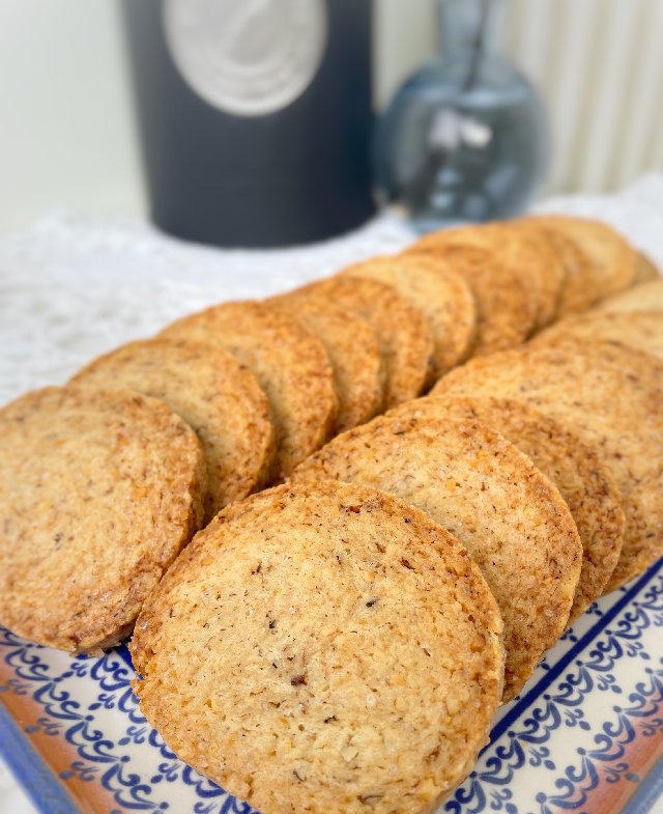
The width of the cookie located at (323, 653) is 6.5 cm.
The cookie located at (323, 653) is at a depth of 22.1 cm.
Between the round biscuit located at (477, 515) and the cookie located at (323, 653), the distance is 4.2 cm.
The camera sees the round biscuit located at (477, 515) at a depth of 24.2 cm.
